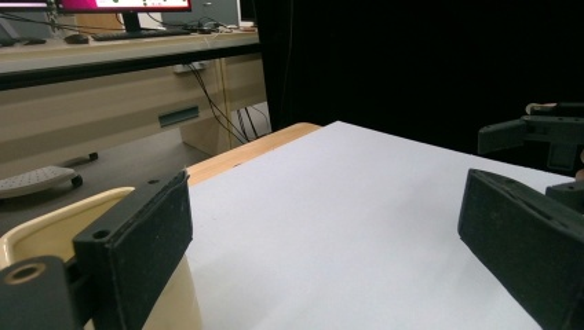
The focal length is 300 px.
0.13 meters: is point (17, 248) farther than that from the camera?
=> yes
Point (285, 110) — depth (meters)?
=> 1.588 meters.
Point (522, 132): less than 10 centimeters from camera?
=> no
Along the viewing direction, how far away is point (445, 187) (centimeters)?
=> Roughly 41.4 centimeters from the viewpoint.
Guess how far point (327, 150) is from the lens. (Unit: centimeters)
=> 53.3 centimeters, roughly.
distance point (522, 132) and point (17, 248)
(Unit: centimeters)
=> The distance is about 39.3 centimeters.
